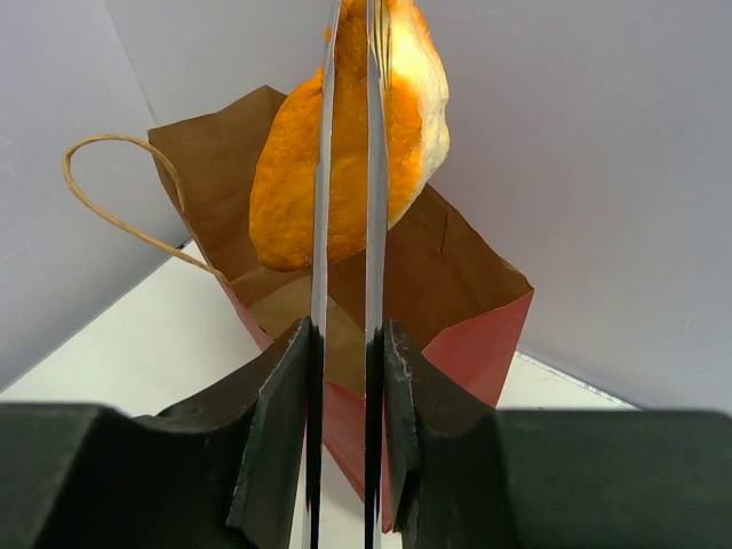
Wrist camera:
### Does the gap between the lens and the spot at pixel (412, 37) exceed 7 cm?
Yes

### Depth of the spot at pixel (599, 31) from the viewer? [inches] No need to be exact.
11

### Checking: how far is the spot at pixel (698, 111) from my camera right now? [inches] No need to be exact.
11

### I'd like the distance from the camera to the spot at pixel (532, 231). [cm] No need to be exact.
42

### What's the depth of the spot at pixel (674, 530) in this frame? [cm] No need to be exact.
3

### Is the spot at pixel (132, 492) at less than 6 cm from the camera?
Yes

